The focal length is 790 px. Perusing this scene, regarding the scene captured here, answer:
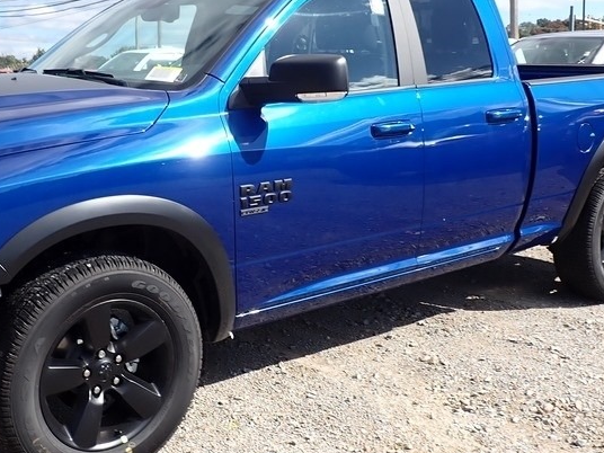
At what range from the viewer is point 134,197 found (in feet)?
9.20

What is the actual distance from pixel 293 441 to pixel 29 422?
113cm

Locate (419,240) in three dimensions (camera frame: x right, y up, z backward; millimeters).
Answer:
(574, -64, -3993)

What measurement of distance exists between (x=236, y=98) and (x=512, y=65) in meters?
1.96

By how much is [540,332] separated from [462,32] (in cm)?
177

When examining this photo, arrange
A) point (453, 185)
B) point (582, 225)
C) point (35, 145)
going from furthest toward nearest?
point (582, 225) > point (453, 185) > point (35, 145)

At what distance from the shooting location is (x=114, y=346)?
288cm

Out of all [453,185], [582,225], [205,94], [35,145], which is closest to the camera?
[35,145]

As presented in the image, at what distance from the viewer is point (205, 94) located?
3.10 m

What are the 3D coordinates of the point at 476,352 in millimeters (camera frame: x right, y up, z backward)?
(913, -659, -4382)

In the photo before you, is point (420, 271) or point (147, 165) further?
point (420, 271)

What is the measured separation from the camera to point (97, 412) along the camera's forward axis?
9.44 ft

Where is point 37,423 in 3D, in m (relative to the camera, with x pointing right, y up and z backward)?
(-0.92, -0.68, -2.71)

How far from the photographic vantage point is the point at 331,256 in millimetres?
3598

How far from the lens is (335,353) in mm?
4290

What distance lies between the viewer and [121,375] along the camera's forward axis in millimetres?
2918

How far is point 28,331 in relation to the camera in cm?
260

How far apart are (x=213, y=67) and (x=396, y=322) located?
7.22 ft

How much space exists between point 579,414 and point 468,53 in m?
1.86

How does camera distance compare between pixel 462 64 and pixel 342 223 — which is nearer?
pixel 342 223

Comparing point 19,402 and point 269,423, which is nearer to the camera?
point 19,402

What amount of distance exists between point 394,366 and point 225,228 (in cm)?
144

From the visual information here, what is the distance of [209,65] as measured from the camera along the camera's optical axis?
10.5ft
